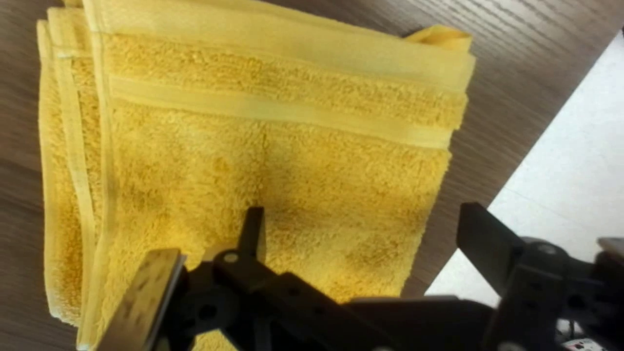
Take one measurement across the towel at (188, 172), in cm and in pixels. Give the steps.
Real span ≈ 17.8 cm
Edges: (43, 176), (447, 167)
Span in pixels = sqrt((447 - 43)^2 + (176 - 167)^2) = 404 px
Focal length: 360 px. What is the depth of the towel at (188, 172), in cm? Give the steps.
Depth = focal length * real span / span in pixels = 360 * 17.8 / 404 = 15.9 cm
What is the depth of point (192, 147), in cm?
15.0
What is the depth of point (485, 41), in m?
0.159
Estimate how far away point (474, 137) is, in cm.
17.5
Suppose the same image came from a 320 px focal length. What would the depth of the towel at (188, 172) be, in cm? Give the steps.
Depth = focal length * real span / span in pixels = 320 * 17.8 / 404 = 14.1 cm
